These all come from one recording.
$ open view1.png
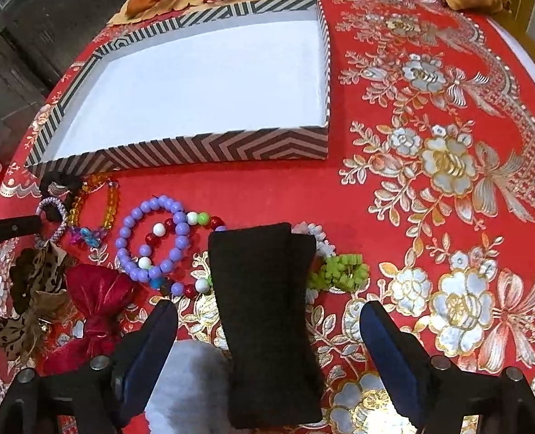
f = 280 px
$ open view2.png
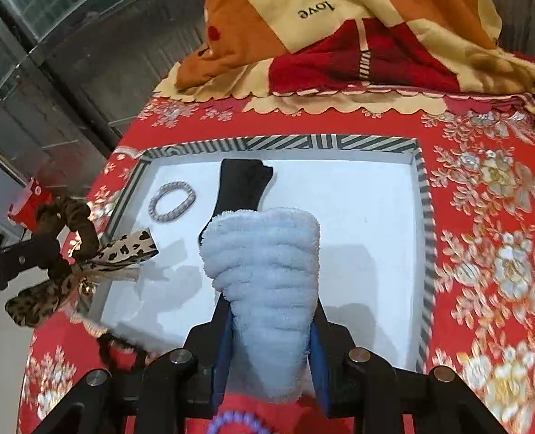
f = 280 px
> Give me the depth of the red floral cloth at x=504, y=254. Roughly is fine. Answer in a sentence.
It's about 19 cm away.
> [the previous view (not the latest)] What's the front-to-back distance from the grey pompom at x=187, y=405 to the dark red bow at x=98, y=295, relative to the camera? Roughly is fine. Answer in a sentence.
The dark red bow at x=98, y=295 sits 6 cm further back.
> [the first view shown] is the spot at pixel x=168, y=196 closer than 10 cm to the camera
Nope.
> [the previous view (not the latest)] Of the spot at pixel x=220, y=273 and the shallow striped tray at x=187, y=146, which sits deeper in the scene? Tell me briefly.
The shallow striped tray at x=187, y=146, by depth.
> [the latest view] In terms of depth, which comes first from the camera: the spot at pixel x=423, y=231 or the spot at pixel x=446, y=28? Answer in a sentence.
The spot at pixel x=423, y=231 is closer.
